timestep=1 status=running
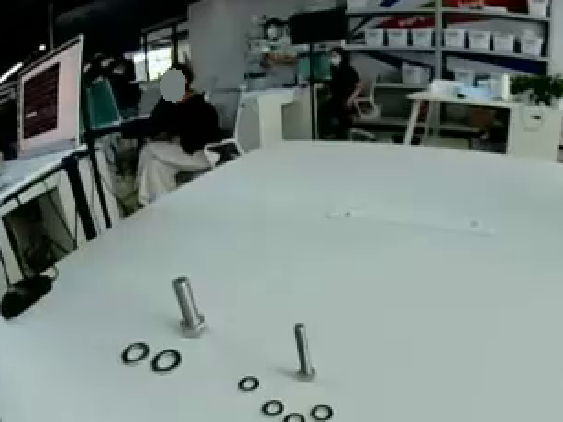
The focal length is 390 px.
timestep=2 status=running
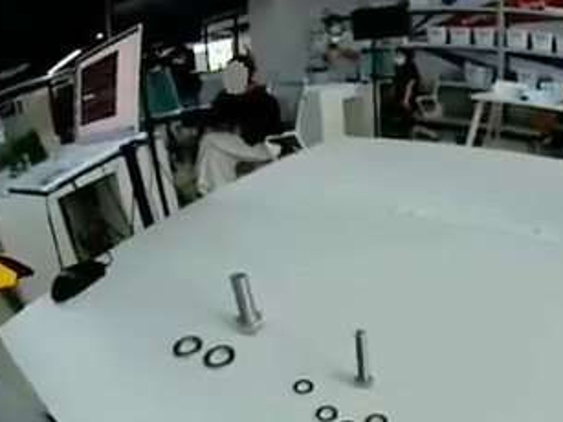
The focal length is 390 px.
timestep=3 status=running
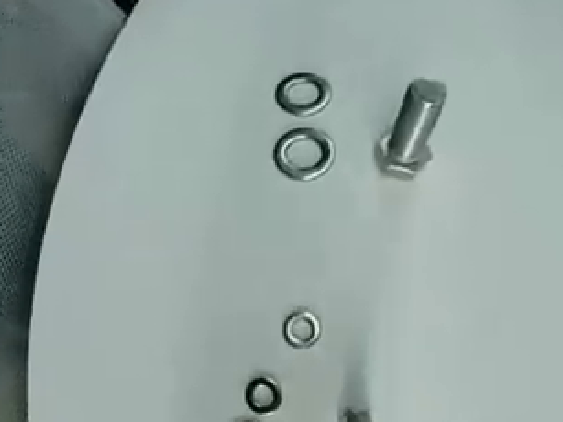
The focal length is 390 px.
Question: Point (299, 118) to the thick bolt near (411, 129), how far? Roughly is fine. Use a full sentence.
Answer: From point (299, 118) to the thick bolt near (411, 129) it is 0.08 metres.

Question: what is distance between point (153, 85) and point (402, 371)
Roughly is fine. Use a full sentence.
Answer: The direct distance between point (153, 85) and point (402, 371) works out to 0.26 metres.

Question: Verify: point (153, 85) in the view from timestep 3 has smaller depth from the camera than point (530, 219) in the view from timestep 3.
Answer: no

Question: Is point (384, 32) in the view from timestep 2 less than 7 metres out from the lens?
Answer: yes

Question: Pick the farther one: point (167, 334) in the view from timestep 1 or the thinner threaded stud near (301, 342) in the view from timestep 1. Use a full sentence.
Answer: Between point (167, 334) in the view from timestep 1 and the thinner threaded stud near (301, 342) in the view from timestep 1, the more distant from the lens is point (167, 334) in the view from timestep 1.

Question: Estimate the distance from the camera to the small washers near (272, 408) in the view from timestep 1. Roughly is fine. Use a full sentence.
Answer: The estimated depth of the small washers near (272, 408) in the view from timestep 1 from the camera is 0.31 metres.

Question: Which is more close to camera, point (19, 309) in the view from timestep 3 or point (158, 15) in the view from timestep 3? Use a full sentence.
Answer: Out of point (19, 309) in the view from timestep 3 and point (158, 15) in the view from timestep 3, closest to the camera is point (19, 309) in the view from timestep 3.

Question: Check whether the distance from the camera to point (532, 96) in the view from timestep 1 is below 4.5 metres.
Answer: yes

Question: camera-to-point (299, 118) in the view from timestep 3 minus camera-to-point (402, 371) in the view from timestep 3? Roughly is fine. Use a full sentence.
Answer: Point (299, 118) in the view from timestep 3 is farther from the camera than point (402, 371) in the view from timestep 3 by 0.06 metres.

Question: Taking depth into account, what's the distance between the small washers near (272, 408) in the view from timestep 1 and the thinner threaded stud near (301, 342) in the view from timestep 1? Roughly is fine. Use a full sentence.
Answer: The segment joining the small washers near (272, 408) in the view from timestep 1 and the thinner threaded stud near (301, 342) in the view from timestep 1 has a length of 0.07 metres.

